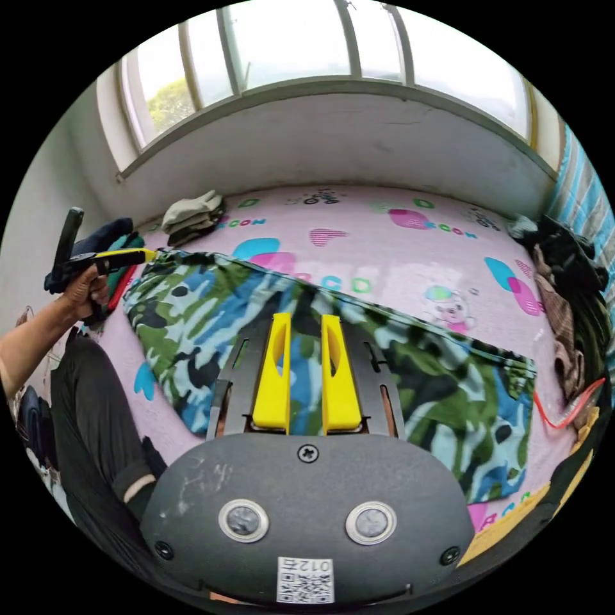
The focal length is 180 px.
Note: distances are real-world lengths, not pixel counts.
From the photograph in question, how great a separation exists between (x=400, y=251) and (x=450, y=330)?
25.3 cm

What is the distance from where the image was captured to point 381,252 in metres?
0.45

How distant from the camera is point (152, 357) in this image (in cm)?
29.8

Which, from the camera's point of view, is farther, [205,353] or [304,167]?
[304,167]

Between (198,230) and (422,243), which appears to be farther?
(198,230)

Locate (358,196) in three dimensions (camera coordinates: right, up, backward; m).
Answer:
(0.232, 0.499, -0.666)

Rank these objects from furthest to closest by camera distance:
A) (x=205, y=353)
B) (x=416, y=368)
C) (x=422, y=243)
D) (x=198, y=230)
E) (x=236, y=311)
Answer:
(x=198, y=230), (x=422, y=243), (x=236, y=311), (x=205, y=353), (x=416, y=368)

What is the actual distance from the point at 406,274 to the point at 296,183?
0.76 m

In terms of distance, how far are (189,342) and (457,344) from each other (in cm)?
53.1

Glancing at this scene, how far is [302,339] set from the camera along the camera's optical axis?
0.33m

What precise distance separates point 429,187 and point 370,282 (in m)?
0.80

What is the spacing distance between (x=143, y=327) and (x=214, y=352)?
0.23 meters

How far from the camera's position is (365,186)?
2.406 feet

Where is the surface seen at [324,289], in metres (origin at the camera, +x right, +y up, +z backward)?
(0.040, 0.046, -0.363)

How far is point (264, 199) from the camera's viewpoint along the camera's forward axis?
2.481 feet

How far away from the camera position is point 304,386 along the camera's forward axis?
10.69 inches

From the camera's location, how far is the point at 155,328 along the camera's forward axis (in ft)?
1.13

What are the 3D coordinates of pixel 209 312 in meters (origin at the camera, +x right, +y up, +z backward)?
(-0.225, -0.001, -0.388)

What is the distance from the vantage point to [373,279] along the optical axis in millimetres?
399

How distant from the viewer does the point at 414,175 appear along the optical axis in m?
0.64

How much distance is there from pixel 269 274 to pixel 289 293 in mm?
74

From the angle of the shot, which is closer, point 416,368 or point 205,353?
point 416,368

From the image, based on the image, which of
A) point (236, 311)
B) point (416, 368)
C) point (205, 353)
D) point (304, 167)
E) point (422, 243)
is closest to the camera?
point (416, 368)
